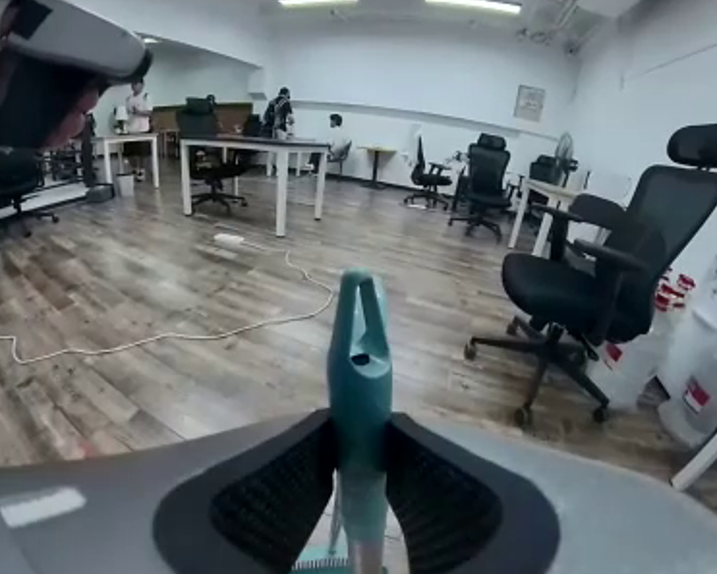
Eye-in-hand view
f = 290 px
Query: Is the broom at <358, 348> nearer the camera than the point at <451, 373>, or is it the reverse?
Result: the broom at <358, 348>
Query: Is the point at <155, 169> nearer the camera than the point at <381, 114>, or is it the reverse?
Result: the point at <155, 169>
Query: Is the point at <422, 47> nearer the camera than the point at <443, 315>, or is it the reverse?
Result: the point at <443, 315>
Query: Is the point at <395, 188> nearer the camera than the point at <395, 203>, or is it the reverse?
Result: the point at <395, 203>
